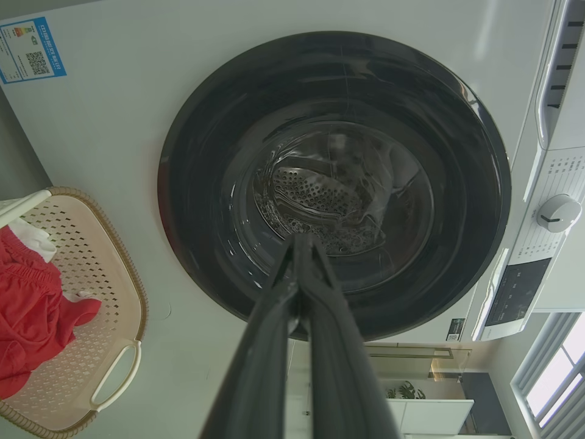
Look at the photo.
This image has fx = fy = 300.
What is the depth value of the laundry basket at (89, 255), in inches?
18.5
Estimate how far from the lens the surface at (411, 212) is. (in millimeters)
442
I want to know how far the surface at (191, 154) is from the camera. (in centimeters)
40.5
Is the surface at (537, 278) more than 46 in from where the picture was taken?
nope
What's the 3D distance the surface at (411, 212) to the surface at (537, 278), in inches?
11.7
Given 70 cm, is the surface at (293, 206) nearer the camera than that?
yep
